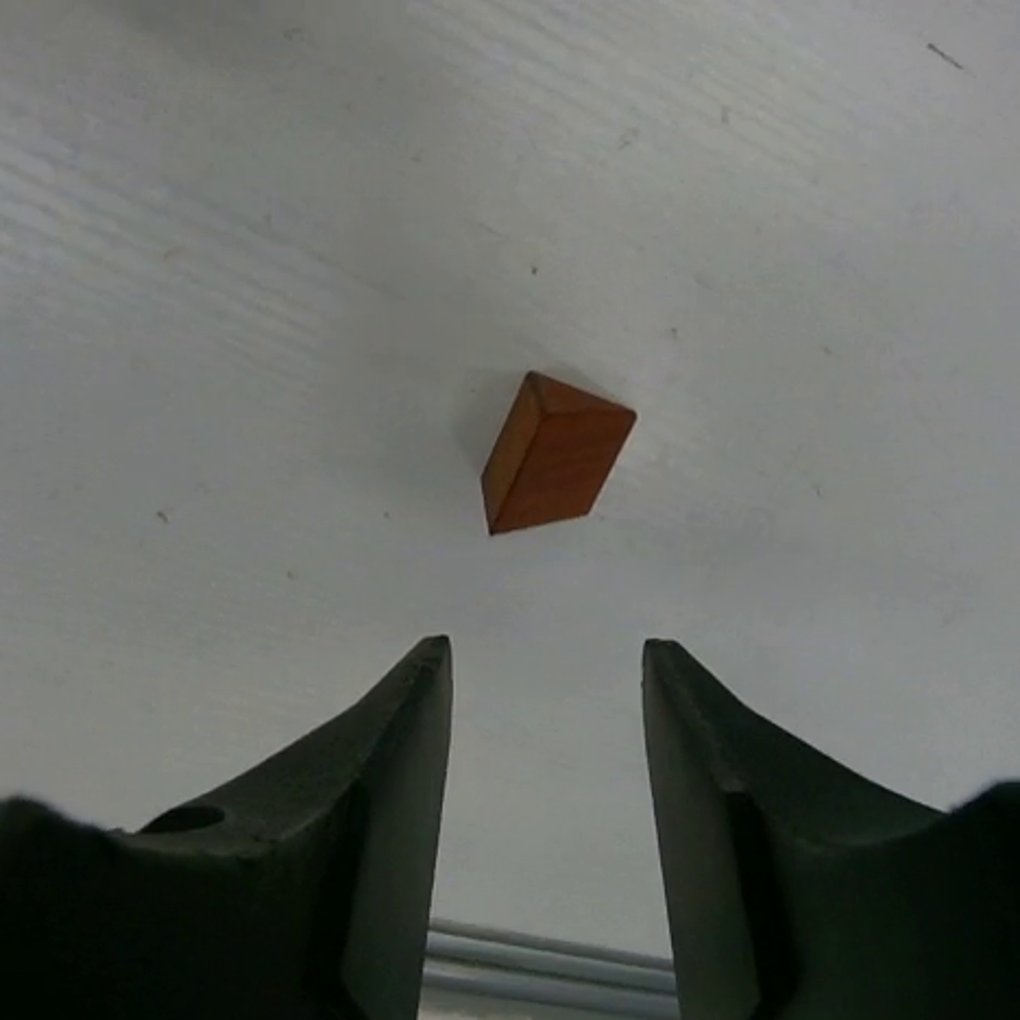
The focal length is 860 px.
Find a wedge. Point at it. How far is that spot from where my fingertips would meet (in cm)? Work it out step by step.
Where the fingertips would meet: at (554, 640), depth ≈ 14.9 cm
Wedge: at (556, 454), depth ≈ 17.1 cm
Ahead = object depth − fingertip depth = 17.1 − 14.9 = 2.2 cm
Right of the fingertips ≈ 0.0 cm
Down from the fingertips ≈ -3.4 cm
Straight-line distance = √(ahead² + right² + down²) = √(2.2² + 0.0² + (-3.4)²) = 4.0 cm
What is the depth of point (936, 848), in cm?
4.2
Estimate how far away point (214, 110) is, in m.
0.15
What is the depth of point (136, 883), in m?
0.04
